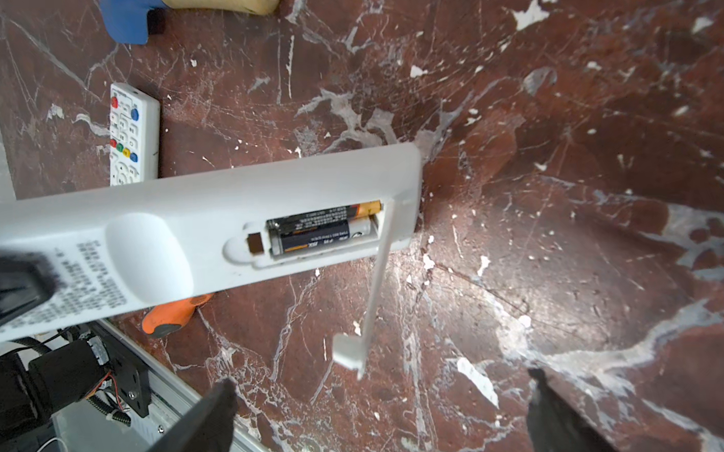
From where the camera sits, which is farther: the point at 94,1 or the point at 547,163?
the point at 94,1

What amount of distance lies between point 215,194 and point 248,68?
12.5 cm

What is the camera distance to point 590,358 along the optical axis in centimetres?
14.6

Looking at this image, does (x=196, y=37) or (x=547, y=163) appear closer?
(x=547, y=163)

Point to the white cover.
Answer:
(370,303)

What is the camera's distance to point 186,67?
248mm

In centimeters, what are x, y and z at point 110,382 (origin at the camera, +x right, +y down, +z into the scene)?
(-31.3, 18.0, 45.6)

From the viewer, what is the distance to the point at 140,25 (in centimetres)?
24.4

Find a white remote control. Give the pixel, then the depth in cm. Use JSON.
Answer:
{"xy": [163, 234], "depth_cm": 12.3}

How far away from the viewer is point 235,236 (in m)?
0.13

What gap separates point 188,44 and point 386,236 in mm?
204

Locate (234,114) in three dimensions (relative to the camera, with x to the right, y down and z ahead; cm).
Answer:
(-8.6, -7.1, 23.2)

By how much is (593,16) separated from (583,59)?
0.044ft

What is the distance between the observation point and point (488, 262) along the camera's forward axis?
0.16 meters

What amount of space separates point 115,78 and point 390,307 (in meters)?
0.30

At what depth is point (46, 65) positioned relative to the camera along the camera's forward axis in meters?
0.38

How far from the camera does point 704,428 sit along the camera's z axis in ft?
0.43

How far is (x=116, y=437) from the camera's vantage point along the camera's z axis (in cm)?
53.0

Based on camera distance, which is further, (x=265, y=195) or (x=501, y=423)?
(x=501, y=423)
